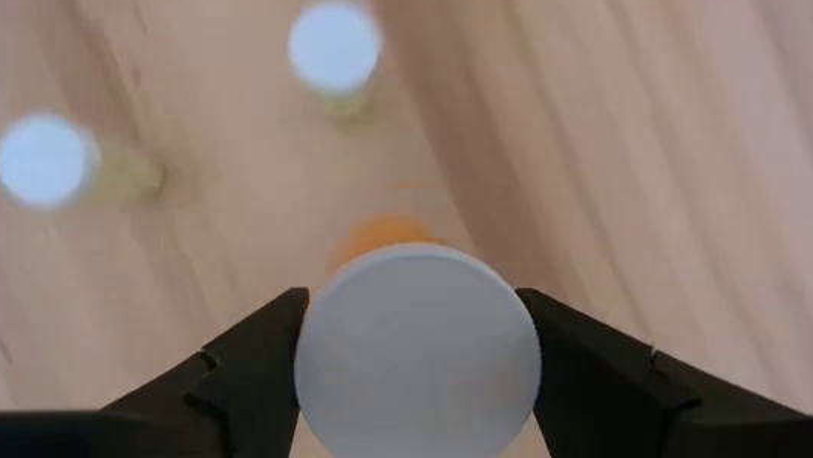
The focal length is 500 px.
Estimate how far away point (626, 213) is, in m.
0.202
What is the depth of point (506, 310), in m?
0.085
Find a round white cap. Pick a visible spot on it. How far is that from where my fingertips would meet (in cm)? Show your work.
Where the fingertips would meet: pixel (422, 306), depth ≈ 10.9 cm
Round white cap: pixel (48, 158), depth ≈ 14.0 cm
Ahead = object depth - fingertip depth = 14.0 - 10.9 = 3.1 cm
Right of the fingertips ≈ -10.3 cm
Down from the fingertips ≈ -3.6 cm
Straight-line distance = √(ahead² + right² + down²) = √(3.1² + (-10.3)² + (-3.6)²) = 11.3 cm
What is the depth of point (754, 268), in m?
0.202
